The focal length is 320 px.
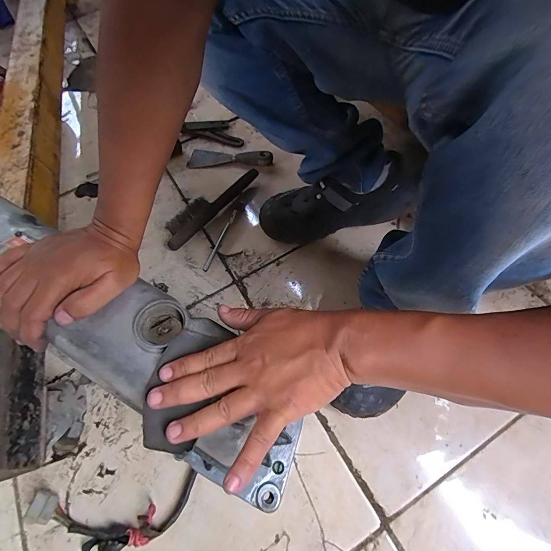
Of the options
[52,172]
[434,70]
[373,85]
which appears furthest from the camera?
[52,172]

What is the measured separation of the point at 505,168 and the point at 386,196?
383 millimetres

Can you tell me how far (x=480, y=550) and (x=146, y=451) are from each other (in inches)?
17.01

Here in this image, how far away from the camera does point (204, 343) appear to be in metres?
0.302

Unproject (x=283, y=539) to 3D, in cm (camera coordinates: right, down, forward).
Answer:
(1.0, 32.1, 39.4)

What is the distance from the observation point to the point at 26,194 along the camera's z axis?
0.477m

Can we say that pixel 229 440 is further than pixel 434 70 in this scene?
No

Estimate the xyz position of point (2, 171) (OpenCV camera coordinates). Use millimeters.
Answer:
(-418, -159, 497)

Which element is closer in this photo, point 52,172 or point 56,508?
point 56,508

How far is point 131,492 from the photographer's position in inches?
16.81

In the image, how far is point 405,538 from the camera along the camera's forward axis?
1.276 feet

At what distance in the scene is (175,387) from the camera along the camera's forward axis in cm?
26.6

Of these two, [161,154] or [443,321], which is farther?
[161,154]

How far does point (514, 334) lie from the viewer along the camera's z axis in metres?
0.206

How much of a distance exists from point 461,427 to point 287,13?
1.835ft

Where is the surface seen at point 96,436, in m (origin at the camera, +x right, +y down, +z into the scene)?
(-0.256, 0.230, 0.465)

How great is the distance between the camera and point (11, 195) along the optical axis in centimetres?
47.3

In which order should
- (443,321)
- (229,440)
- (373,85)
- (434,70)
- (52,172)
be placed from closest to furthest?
(443,321), (229,440), (434,70), (373,85), (52,172)

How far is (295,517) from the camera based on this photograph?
40.5cm

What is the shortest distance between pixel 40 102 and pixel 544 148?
2.389ft

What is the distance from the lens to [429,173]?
24.4 centimetres

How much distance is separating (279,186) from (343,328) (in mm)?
486

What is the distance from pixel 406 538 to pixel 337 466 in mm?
105
